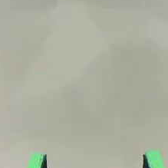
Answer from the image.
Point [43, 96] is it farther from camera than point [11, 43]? No
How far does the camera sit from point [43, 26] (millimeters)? Point [43, 26] is at a depth of 561 mm.
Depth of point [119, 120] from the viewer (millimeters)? In this image, the depth of point [119, 120] is roughly 424 mm.
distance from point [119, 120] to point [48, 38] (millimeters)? The straight-line distance between point [119, 120] and point [48, 38] is 222 mm.
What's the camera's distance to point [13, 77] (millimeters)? Relative to the camera, point [13, 77] sits at a depth of 487 mm.
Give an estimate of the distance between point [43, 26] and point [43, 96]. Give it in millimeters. A string stretched from point [43, 26] to point [43, 96] would measure 175 mm.
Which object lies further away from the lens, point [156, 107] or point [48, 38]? Of point [156, 107] and point [48, 38], the one sitting further away is point [48, 38].
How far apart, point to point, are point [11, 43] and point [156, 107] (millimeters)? Going straight from point [11, 43] to point [156, 107] covers 305 mm.
